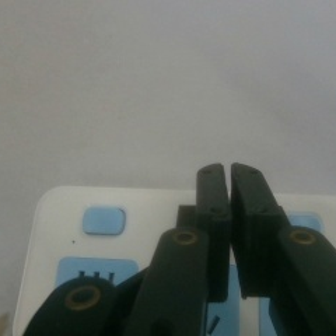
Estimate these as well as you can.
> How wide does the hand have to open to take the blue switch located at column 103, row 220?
Approximately 1.2 cm.
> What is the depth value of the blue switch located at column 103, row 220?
Approximately 13.2 cm.
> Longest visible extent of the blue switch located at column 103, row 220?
Approximately 1.8 cm.
